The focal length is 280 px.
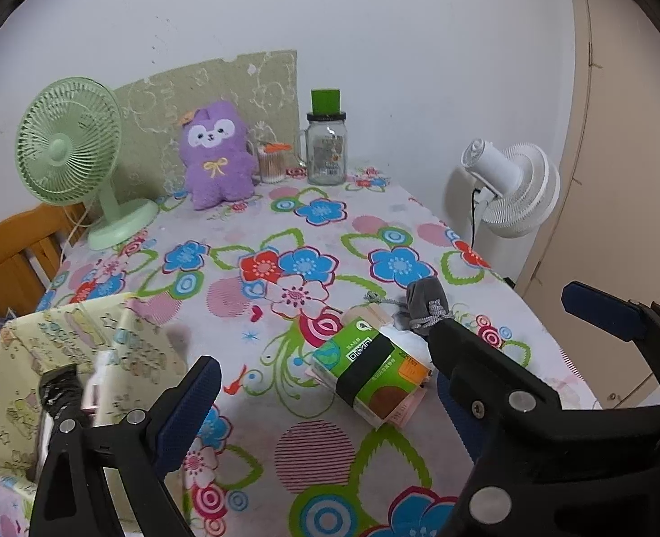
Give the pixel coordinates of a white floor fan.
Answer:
(514, 183)

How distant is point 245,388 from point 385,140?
2.112 feet

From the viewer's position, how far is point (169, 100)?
433mm

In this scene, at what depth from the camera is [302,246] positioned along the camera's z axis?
0.365 meters

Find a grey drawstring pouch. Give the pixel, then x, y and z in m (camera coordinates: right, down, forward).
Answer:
(426, 305), at (0.080, 0.030, 0.220)

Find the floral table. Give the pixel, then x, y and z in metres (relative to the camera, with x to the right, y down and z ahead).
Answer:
(325,454), at (-0.003, 0.132, 0.166)

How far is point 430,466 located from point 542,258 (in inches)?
50.25

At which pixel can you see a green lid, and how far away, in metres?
(326, 102), 0.433 metres

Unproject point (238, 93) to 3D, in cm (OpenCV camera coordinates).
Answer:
(-19.1, -37.3, 48.2)

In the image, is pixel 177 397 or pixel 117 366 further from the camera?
pixel 117 366

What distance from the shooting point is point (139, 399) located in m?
0.124

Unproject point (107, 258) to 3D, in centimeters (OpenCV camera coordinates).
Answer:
(-38.4, -2.4, 36.7)

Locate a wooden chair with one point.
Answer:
[9,255]

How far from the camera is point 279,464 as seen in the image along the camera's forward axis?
0.523 feet

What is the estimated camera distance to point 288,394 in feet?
0.672

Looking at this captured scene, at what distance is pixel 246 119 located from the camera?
52.2 cm

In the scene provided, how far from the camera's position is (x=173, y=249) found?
0.373m

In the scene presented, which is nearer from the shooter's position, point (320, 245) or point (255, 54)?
point (320, 245)

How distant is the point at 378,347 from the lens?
7.78 inches

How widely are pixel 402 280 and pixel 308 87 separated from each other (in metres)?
0.479

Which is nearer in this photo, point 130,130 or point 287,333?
point 287,333

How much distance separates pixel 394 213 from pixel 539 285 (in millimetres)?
1112

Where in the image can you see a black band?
(372, 368)
